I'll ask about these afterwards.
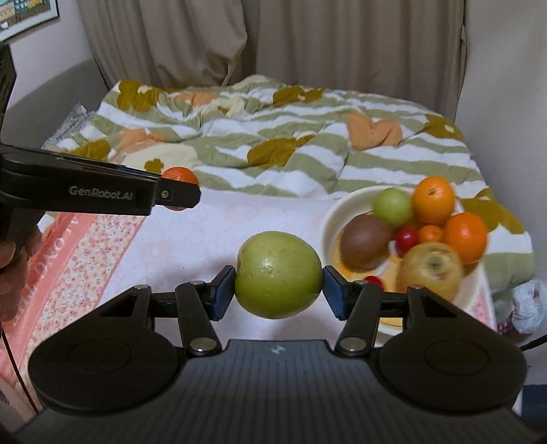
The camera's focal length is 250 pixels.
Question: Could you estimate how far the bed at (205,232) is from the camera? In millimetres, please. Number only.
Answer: 327

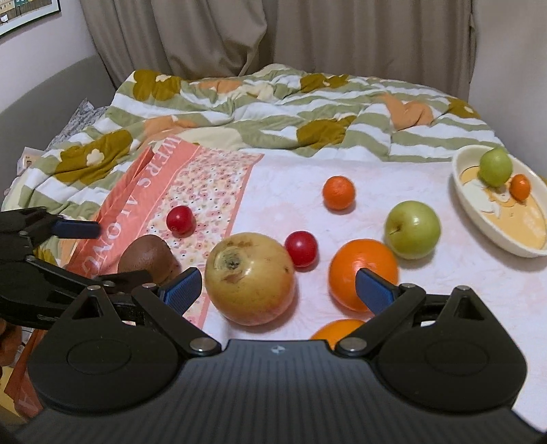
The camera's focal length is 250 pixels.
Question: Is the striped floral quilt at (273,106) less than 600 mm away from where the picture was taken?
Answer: No

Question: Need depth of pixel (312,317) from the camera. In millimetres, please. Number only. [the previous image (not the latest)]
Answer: 240

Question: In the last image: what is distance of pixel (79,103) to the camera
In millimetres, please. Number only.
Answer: 992

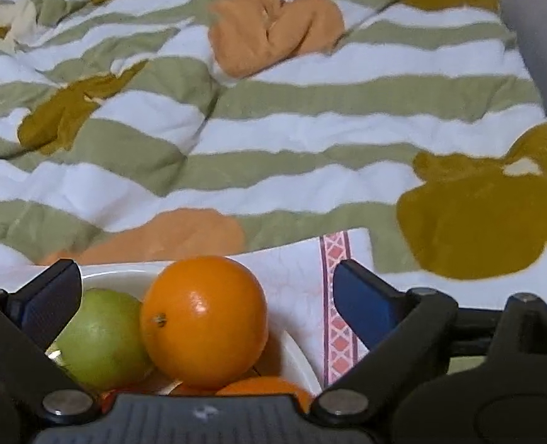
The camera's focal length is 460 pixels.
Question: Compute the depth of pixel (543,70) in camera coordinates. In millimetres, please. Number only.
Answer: 804

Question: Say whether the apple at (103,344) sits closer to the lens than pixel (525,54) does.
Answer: Yes

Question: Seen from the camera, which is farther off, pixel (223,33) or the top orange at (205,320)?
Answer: pixel (223,33)

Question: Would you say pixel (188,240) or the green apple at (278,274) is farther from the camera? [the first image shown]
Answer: pixel (188,240)

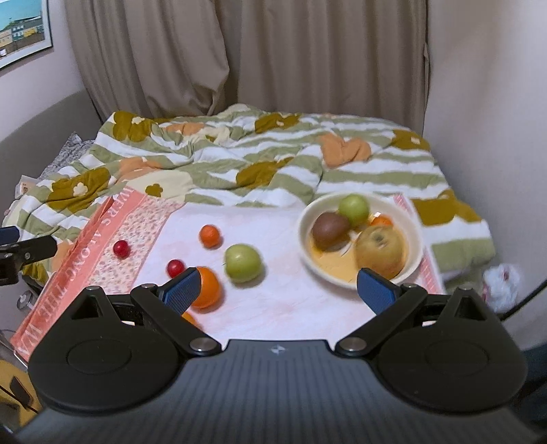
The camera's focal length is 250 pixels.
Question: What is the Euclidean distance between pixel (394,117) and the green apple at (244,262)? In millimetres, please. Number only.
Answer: 1445

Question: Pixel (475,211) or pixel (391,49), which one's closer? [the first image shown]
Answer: pixel (475,211)

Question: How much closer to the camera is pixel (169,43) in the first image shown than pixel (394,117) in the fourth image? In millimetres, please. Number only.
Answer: 304

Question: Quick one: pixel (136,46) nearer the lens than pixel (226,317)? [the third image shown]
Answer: No

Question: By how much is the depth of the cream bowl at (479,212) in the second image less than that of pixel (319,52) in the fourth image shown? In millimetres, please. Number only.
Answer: 983

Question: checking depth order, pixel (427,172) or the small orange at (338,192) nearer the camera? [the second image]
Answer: small orange at (338,192)

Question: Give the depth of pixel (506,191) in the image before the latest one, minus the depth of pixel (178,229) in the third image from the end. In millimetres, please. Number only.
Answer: 136

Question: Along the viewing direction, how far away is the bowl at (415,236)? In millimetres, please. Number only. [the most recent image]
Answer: 364

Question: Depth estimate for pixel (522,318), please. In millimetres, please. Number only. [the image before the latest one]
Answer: 86

